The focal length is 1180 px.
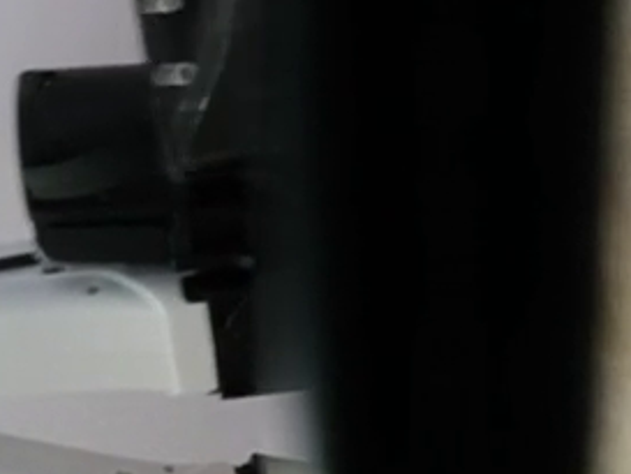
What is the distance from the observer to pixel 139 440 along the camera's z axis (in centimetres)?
77.9

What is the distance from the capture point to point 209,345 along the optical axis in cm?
44.9

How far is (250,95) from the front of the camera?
29.8 centimetres

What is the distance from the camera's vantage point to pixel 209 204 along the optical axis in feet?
1.381

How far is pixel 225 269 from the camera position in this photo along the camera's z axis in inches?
17.10

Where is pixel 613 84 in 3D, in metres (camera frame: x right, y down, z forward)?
(0.131, -0.067, 0.506)

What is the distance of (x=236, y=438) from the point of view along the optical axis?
0.788 m

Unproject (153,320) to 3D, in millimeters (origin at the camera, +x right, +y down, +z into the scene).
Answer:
(-61, 31, 445)

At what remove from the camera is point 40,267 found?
0.449 m

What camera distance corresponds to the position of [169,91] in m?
0.329

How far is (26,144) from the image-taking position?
397mm

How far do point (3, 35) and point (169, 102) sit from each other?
353mm

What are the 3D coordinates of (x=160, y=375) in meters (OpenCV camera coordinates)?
(-0.061, 0.054, 0.458)

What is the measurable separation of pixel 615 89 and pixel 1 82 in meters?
0.348
